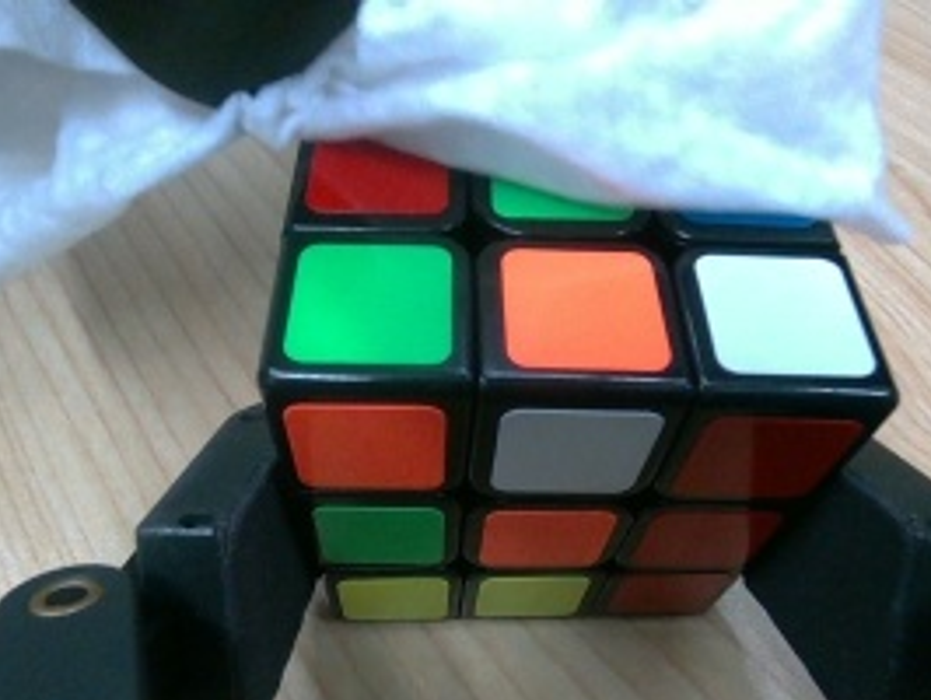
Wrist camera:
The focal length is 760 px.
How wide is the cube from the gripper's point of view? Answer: 51 mm
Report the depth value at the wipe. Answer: 62 mm
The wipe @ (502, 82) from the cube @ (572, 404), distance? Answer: 27 mm
